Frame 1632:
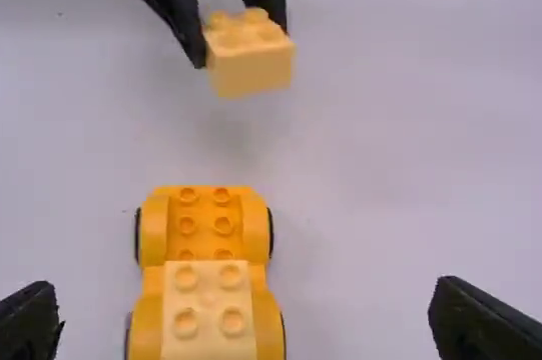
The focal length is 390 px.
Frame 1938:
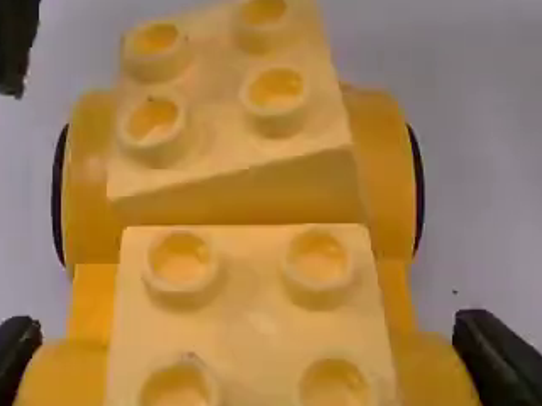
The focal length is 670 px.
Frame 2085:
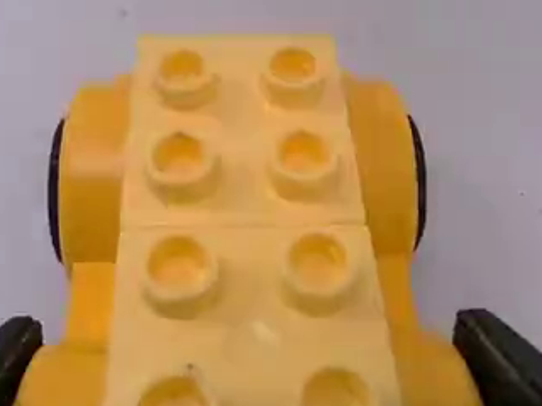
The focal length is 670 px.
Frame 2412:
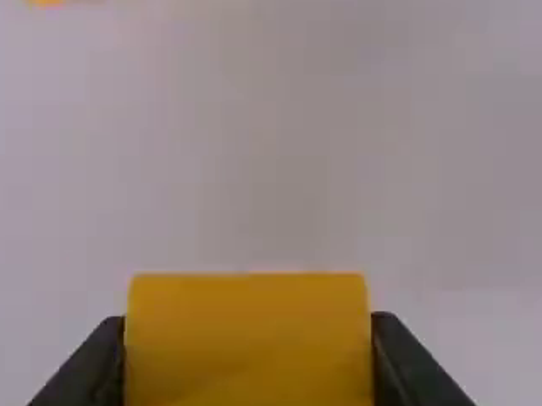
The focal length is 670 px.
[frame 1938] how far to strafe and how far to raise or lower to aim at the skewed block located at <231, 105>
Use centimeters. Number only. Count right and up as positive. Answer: [-0.3, +3.4]
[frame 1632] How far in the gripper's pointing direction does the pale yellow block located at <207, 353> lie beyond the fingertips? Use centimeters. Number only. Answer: 1.8
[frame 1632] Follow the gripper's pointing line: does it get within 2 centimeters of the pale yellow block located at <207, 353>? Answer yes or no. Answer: no
